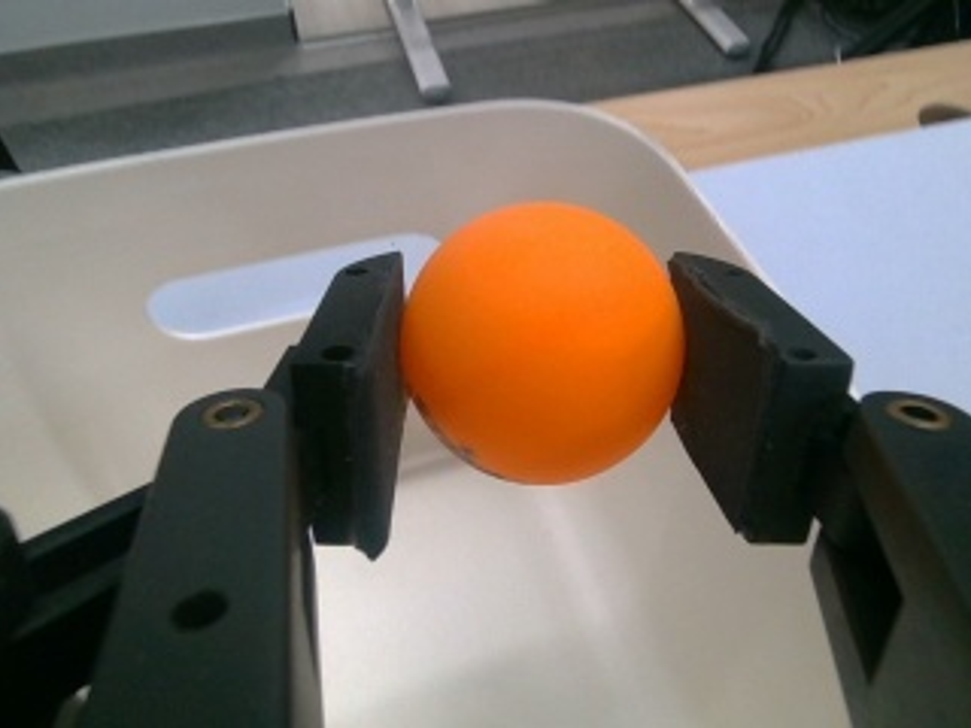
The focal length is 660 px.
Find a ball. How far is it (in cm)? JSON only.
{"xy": [544, 344], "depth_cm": 9.5}
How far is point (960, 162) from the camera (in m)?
0.391
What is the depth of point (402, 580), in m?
0.237
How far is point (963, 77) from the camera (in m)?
0.482
